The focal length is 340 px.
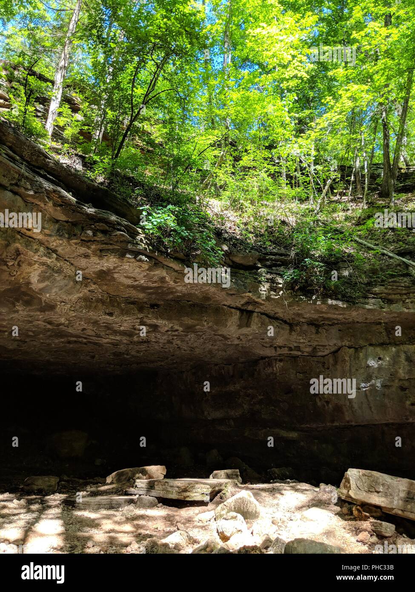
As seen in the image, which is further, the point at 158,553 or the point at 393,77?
the point at 393,77

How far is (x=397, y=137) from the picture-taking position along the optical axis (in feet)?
33.9

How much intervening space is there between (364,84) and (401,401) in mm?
9035

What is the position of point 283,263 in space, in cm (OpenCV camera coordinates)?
(173, -73, 773)

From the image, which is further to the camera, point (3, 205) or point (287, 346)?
point (287, 346)

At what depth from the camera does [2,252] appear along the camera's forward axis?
5.30m

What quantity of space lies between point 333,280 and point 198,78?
20.7 ft

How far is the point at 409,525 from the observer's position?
4910mm

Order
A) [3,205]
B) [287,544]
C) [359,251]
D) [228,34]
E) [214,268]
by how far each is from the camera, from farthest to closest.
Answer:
[228,34] > [359,251] > [214,268] > [3,205] > [287,544]

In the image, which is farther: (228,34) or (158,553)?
(228,34)

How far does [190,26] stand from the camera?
6.73m

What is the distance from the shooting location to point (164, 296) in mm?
7098

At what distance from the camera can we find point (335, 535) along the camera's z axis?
4.62 m

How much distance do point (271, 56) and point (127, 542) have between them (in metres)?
11.7

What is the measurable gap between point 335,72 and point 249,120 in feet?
9.23

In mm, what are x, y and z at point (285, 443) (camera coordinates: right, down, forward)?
(2197, 4148, 9547)

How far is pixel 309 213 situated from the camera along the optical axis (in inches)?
398

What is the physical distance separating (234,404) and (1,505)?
5957 mm

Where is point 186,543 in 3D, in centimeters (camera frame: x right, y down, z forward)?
(-26, 305, 416)

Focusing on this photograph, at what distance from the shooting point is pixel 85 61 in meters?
15.7

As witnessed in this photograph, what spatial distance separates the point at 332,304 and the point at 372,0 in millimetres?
9384

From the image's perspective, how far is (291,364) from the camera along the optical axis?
29.4 ft

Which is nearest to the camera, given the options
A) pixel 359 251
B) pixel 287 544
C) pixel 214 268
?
pixel 287 544
